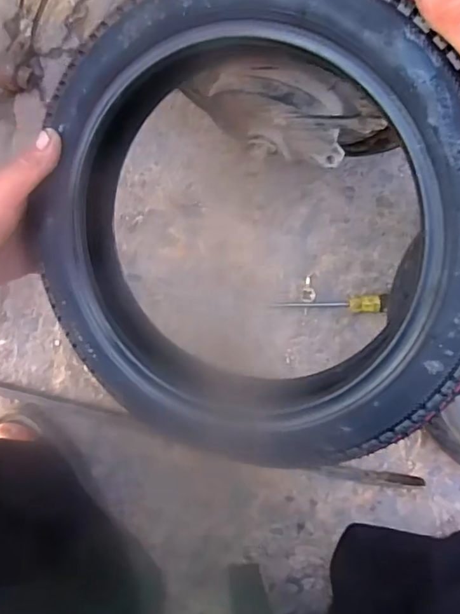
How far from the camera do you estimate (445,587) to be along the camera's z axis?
379 mm

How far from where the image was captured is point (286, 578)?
0.573m

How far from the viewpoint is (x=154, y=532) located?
0.600 metres

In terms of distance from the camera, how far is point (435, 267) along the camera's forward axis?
0.293 metres

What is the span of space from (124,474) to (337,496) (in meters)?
0.259

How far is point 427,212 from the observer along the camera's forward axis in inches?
11.32

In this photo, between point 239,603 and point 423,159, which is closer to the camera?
point 423,159

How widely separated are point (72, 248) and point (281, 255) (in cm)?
29.0

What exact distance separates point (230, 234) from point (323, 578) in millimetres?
412

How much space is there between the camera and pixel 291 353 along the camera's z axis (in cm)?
61.1

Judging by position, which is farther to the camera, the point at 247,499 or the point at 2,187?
the point at 247,499

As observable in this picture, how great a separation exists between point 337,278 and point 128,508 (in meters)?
0.377

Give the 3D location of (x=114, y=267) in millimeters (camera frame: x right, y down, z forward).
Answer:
(-103, -35, 428)

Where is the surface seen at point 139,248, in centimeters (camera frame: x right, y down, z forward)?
(-11.5, -7.4, 60.9)

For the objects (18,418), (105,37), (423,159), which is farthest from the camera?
(18,418)

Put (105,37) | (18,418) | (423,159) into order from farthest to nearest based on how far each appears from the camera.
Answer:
(18,418) → (105,37) → (423,159)

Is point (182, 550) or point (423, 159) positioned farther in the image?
point (182, 550)

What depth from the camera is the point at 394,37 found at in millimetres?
263

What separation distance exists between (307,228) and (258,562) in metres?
0.399

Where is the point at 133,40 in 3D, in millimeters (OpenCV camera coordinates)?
(-65, -177, 316)

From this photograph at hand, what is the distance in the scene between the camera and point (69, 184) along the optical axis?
0.371m

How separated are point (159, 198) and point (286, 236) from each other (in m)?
0.167

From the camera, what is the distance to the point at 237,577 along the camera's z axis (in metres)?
0.581
